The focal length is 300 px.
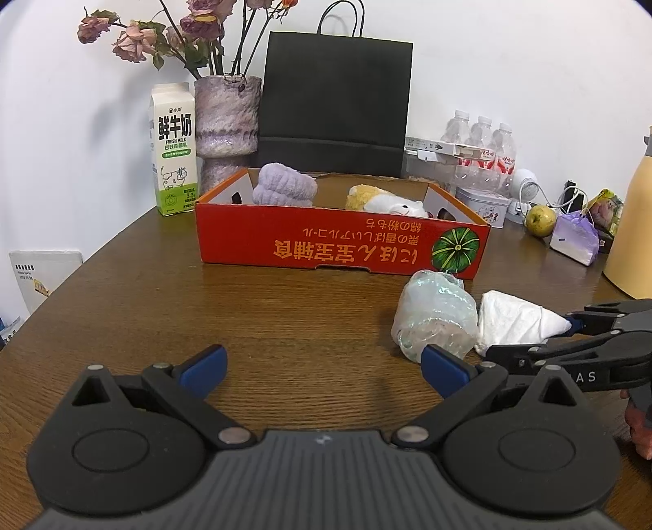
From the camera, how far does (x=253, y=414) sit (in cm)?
16.6

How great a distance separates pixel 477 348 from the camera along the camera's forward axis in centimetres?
22.3

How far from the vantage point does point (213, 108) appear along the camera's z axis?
433mm

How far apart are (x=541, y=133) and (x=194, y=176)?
811mm

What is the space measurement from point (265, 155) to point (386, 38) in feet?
1.21

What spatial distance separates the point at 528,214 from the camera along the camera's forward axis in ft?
1.75

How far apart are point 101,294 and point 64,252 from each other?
67.2 centimetres

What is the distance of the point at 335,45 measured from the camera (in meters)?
0.41

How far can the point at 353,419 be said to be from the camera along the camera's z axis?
16.8 cm

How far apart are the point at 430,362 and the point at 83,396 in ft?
0.45

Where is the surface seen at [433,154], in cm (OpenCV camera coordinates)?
(19.7, -21.1, 49.5)

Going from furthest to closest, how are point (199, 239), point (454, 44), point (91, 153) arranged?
point (91, 153)
point (454, 44)
point (199, 239)

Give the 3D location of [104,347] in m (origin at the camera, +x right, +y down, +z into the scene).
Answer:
(-0.180, 0.061, 0.195)

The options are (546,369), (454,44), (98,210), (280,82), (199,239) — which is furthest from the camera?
(98,210)

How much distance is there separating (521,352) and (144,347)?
278 millimetres

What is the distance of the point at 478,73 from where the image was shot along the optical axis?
1.688ft

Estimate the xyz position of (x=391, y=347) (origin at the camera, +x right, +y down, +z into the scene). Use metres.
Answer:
(0.052, 0.059, 0.228)

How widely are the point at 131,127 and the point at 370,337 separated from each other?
680 mm

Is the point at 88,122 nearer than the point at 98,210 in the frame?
Yes

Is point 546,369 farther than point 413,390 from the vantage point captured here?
No

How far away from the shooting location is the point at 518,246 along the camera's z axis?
18.47 inches

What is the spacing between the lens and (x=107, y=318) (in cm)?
22.6

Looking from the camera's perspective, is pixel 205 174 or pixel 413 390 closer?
pixel 413 390
